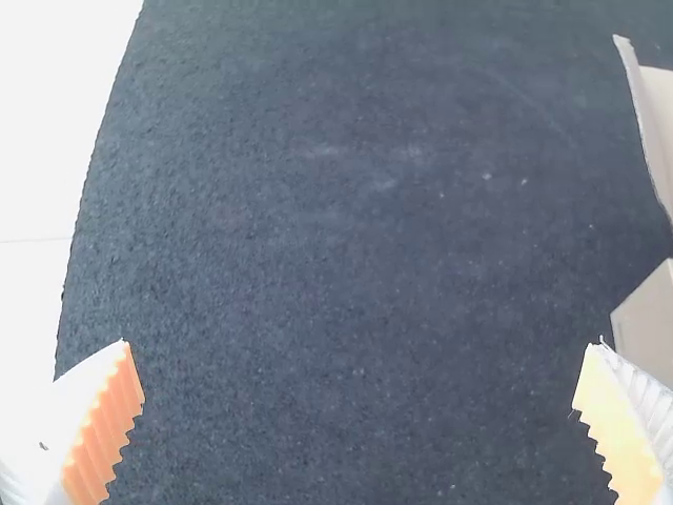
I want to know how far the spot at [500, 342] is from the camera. I'd say 33.5 cm.
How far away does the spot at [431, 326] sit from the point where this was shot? Depth: 33.9 cm.
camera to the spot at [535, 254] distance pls Roughly 35.9 cm.
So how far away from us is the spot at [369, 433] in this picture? That's 31.4 cm.
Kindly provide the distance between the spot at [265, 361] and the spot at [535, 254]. Looks like 18.1 cm.
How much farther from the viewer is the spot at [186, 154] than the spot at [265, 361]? By about 5.9 cm.
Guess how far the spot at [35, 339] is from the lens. Looks like 33.6 cm.
